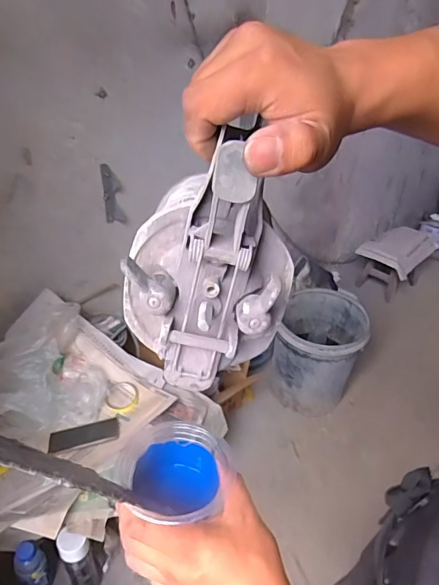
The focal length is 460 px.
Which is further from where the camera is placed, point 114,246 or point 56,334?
point 114,246

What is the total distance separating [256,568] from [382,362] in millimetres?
1819

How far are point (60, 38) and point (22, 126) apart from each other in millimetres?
202

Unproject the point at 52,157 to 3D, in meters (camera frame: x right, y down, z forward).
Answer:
(-0.411, -0.321, 1.156)

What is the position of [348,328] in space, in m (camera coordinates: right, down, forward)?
(0.478, 0.147, 1.684)

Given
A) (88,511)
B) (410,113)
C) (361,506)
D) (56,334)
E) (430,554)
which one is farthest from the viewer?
(361,506)

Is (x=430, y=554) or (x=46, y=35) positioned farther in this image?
(x=46, y=35)

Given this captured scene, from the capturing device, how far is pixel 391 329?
7.861 feet

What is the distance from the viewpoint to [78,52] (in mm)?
1074

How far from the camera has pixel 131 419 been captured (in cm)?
111.4

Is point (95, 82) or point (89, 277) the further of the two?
point (89, 277)

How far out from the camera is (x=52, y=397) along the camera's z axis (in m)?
1.09

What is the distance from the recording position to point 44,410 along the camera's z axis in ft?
3.54

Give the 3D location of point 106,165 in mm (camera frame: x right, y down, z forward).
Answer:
(-303, -328, 1260)

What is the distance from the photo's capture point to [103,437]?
1.07 metres

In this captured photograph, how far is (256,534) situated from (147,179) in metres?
1.17

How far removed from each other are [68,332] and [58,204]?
0.34 meters

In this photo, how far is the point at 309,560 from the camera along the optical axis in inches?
47.94

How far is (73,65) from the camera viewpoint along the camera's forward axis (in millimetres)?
1082

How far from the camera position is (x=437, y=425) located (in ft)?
5.57

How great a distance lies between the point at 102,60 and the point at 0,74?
9.24 inches

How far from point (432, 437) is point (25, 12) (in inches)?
68.99

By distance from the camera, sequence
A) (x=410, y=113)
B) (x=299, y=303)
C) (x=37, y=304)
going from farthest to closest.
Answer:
(x=299, y=303) → (x=37, y=304) → (x=410, y=113)
